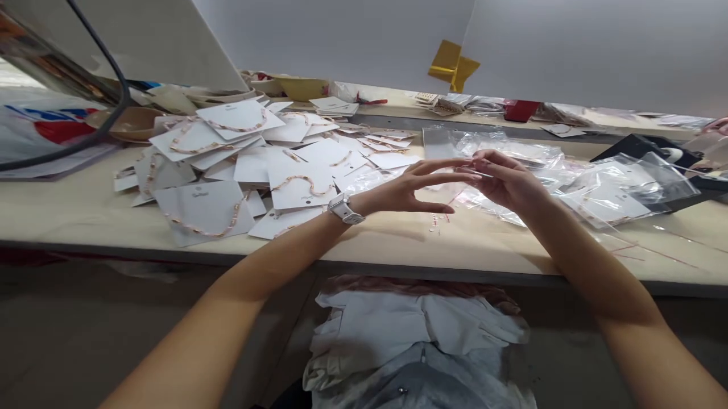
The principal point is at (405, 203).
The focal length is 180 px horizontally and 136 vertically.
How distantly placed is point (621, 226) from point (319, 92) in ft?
3.032

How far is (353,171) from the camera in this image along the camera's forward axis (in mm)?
341

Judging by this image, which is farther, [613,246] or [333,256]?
[613,246]

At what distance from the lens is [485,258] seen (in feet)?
0.832

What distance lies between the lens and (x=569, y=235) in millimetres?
210

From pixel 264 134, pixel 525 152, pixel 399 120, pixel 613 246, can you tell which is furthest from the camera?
pixel 399 120

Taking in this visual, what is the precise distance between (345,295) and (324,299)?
0.153ft

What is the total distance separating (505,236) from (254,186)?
1.354 feet

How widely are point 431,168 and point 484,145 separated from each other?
0.307 metres

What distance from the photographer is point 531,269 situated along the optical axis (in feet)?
0.817

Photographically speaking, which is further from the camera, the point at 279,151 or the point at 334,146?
the point at 334,146

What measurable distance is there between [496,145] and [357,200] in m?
0.387

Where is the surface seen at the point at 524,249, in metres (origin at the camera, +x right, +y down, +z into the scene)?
(0.174, 0.089, 0.263)

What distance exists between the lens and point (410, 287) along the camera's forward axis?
15.22 inches

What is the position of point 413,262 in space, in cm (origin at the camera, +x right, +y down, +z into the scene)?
(1.1, 10.8, 24.8)

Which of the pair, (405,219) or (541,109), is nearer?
(405,219)

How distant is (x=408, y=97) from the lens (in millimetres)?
752

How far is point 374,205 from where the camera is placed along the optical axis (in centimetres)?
21.8

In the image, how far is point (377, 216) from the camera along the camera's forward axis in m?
0.304

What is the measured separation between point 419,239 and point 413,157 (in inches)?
9.95

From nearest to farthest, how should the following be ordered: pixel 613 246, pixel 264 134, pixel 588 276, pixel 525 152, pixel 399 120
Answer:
pixel 588 276 → pixel 613 246 → pixel 264 134 → pixel 525 152 → pixel 399 120

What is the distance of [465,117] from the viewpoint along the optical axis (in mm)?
634

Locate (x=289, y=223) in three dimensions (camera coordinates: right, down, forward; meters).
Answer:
(-0.176, 0.040, 0.272)
